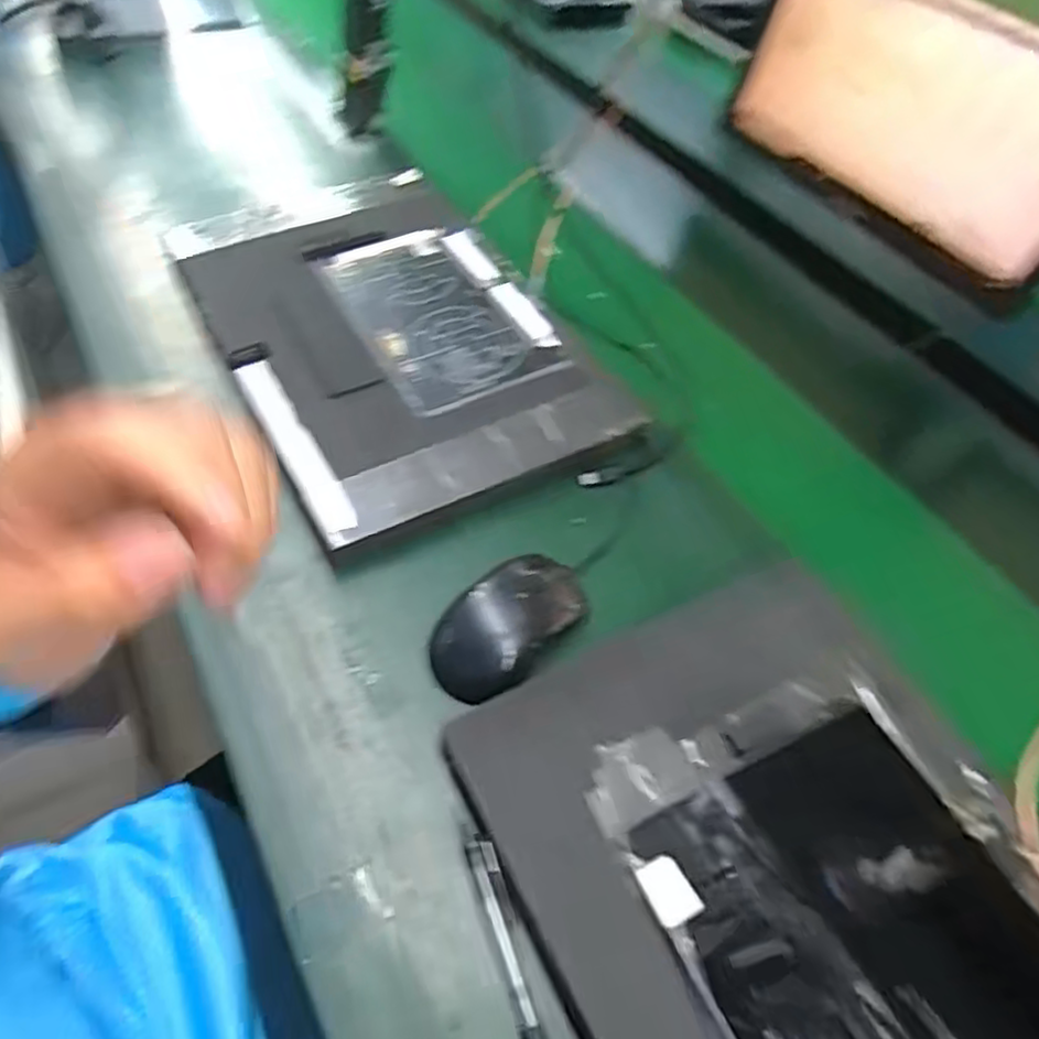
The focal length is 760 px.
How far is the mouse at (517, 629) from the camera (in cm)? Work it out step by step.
Edges: (564, 564), (441, 688)
True size ≈ 10.8 cm
Apparent size = √((564 - 441)² + (688 - 564)²) = 175 px
Distance = focal length × true size / apparent size = 760 × 10.8 / 175 = 46.9 cm
